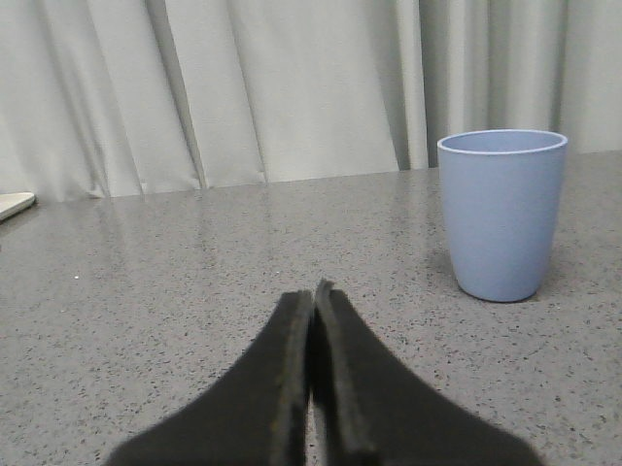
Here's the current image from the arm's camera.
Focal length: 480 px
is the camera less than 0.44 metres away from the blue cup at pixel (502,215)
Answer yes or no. yes
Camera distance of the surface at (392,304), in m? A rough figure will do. around 0.34 metres
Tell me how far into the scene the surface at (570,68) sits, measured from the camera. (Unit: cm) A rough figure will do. around 68 centimetres
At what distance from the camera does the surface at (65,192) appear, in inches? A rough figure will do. around 27 inches
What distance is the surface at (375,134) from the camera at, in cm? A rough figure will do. around 66 centimetres
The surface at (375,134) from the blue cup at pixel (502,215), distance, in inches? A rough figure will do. around 15 inches
